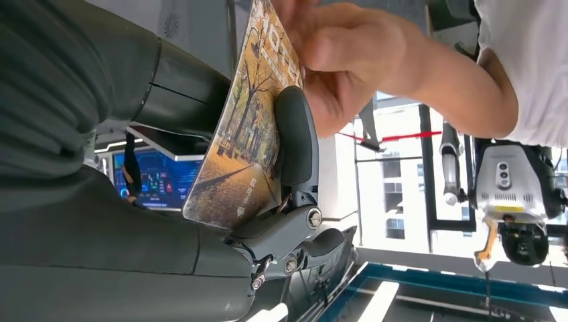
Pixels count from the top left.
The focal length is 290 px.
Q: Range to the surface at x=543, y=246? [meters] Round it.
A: 1.44 m
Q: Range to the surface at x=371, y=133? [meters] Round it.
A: 3.57 m
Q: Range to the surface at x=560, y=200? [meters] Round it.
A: 1.36 m
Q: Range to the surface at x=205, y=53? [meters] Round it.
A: 1.15 m
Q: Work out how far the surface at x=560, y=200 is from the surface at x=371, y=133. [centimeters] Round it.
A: 229 cm
